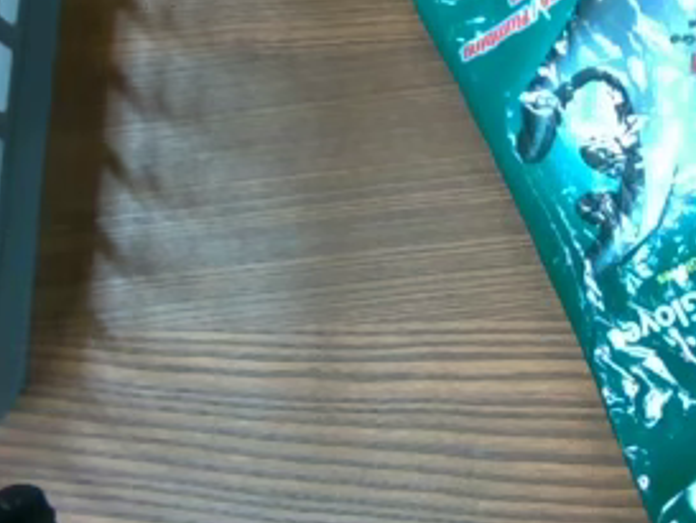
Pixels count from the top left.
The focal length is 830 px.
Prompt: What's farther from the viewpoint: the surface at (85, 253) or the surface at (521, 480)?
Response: The surface at (85, 253).

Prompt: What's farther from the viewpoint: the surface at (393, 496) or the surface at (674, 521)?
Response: The surface at (393, 496).

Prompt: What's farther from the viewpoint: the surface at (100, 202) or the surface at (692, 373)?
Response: The surface at (100, 202).

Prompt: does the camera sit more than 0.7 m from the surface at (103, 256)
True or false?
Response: False.

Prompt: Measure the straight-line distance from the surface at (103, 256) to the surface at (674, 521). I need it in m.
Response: 0.257 m.

